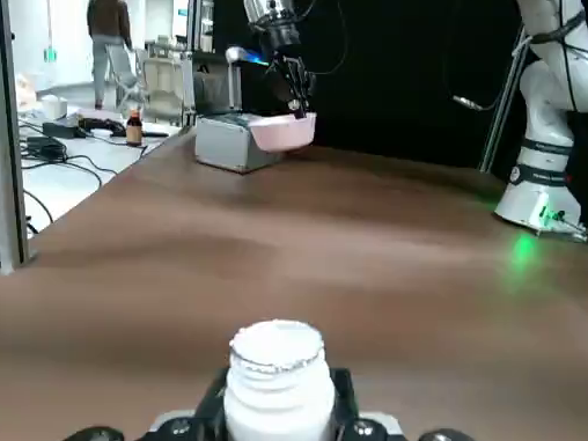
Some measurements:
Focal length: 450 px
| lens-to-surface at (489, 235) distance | 99 centimeters. |
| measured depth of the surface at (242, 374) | 12 centimeters. |
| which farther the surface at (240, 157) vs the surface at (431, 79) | The surface at (431, 79). |
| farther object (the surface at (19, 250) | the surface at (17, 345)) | The surface at (19, 250). |
